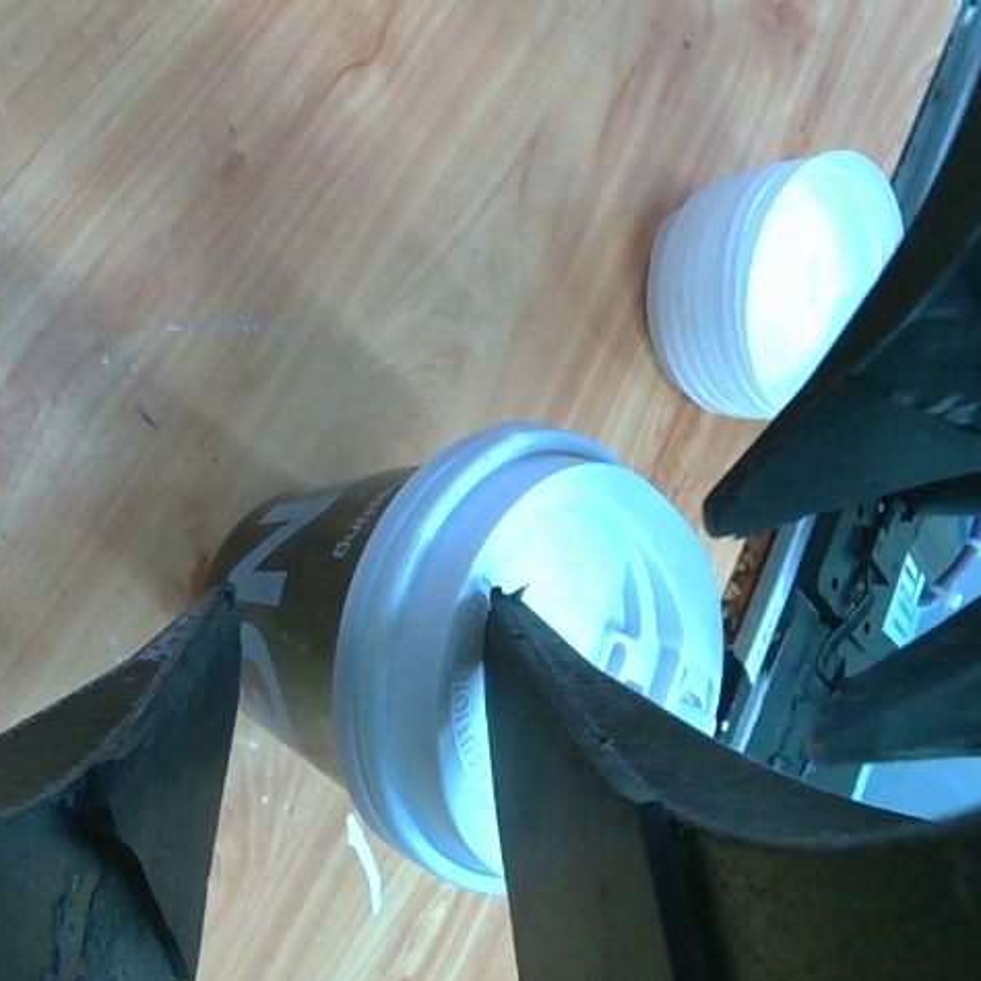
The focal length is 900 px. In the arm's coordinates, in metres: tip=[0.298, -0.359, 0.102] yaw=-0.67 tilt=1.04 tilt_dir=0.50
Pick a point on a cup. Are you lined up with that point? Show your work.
Cup: pixel (362, 562)
Spot straight below the gripper: (360, 608)
Offset right in the picture: about 0.003 m
Offset up in the picture: about 0.007 m
Picture right, in the arm's axes = (cos(yaw), sin(yaw)) = (cos(-0.67), sin(-0.67)) = (0.784, -0.621)
Picture up, in the arm's axes = (-sin(yaw), cos(yaw)) = (0.621, 0.784)
Move = offset right * picture right + offset up * picture up = 0.003 * (0.784, -0.621) + 0.007 * (0.621, 0.784) = (0.007, 0.004) m
Goal = tip + move = (0.298, -0.359) + (0.007, 0.004) = (0.305, -0.355) m
Distance to move = sqrt(0.007^2 + 0.004^2) = 0.008 m
Lined up (within 0.02 m)? 0.008 < 0.02, so yes
